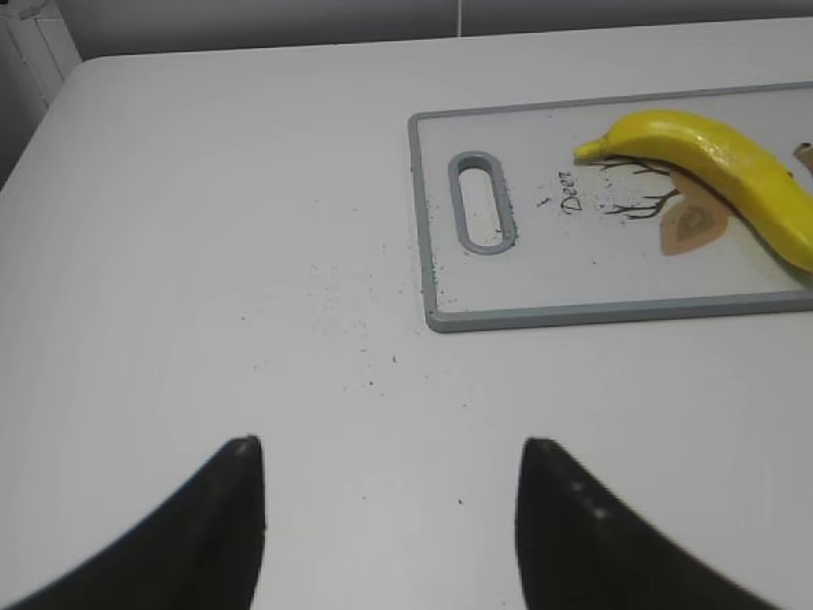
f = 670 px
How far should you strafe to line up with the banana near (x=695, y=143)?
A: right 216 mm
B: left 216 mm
A: right 216 mm

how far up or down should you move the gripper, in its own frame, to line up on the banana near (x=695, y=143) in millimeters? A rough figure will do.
Up 15 mm

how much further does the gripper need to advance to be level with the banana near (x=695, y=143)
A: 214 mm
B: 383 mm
B: 383 mm

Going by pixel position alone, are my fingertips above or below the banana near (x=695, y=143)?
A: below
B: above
A: below

